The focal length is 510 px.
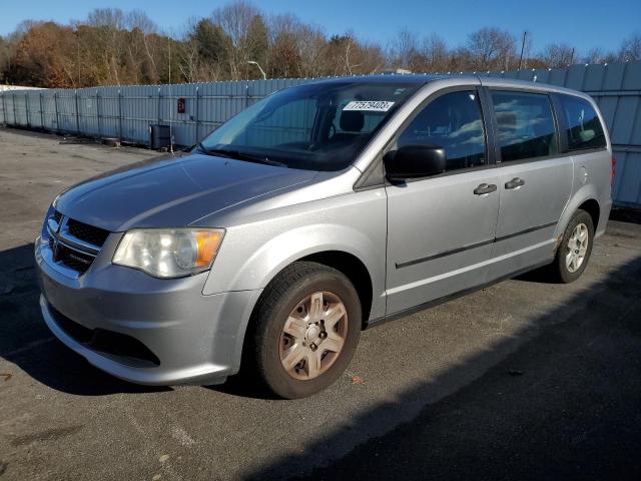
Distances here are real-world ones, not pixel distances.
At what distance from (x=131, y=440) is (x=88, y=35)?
70403 mm

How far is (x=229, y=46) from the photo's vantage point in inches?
2279

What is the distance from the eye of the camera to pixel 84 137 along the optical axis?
26.7m

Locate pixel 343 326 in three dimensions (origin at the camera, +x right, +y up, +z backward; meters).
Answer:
(0.13, -0.49, -2.93)

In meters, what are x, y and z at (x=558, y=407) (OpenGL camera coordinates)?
(1.33, -0.93, -2.84)

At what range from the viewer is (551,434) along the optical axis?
2.58 metres

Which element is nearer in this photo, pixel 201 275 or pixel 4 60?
pixel 201 275

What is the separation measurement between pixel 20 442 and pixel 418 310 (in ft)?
7.72

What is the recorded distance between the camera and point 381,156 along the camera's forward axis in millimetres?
2979

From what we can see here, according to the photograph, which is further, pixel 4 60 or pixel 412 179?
pixel 4 60

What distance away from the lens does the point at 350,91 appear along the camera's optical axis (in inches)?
141

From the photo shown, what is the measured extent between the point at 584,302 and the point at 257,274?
3.42m

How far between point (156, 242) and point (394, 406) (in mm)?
1549

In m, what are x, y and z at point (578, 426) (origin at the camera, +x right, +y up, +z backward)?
(1.35, -0.97, -2.66)

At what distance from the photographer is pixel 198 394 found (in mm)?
2879

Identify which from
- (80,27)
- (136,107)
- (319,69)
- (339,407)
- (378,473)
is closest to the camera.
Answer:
(378,473)

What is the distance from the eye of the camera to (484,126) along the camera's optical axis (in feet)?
11.9

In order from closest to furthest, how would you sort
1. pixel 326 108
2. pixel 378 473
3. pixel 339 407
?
1. pixel 378 473
2. pixel 339 407
3. pixel 326 108

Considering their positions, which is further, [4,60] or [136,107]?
[4,60]

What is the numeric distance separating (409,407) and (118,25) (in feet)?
235

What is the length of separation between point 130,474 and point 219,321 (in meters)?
0.76

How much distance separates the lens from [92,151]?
1900cm

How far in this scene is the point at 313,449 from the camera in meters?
2.42
